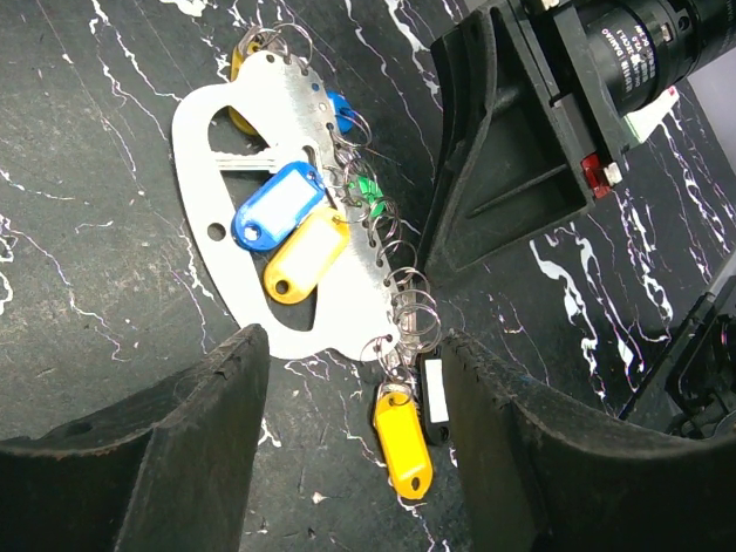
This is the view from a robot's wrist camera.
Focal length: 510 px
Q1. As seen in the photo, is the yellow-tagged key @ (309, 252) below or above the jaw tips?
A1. Above

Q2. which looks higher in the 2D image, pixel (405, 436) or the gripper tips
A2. The gripper tips

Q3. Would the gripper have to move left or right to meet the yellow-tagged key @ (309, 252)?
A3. Left

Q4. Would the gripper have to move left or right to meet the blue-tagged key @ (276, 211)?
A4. Left

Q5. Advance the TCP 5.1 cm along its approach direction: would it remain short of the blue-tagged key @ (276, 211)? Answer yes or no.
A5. Yes

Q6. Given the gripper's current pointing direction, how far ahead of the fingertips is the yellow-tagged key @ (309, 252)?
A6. 67 mm

